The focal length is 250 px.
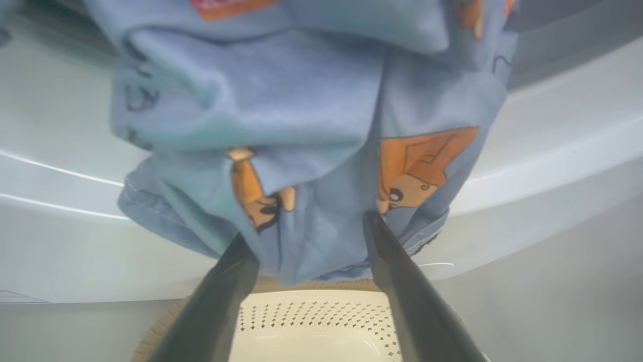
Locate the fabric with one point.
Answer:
[281,110]

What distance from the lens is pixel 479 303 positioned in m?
0.42

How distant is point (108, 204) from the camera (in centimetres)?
12.5

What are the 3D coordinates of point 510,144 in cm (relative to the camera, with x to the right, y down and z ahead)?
(11.2, -3.0, 14.3)

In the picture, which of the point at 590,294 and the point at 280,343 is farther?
the point at 590,294

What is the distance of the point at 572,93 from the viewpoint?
12.0 cm

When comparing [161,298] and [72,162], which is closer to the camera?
[72,162]

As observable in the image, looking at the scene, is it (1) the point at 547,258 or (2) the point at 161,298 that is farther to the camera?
(1) the point at 547,258

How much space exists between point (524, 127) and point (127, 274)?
1.028 feet

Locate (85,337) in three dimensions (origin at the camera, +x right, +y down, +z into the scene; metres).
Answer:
(-0.281, 0.169, 0.271)

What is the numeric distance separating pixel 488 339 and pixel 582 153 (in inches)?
14.72

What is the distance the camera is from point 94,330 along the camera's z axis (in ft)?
0.91

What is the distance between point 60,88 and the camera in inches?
3.35

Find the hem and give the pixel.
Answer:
[348, 272]

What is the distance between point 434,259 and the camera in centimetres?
28.6

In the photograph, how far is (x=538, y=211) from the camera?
0.20 m

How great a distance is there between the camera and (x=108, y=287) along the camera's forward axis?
9.16 inches

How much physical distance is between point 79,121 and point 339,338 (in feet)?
1.18

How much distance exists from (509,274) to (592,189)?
37.5cm
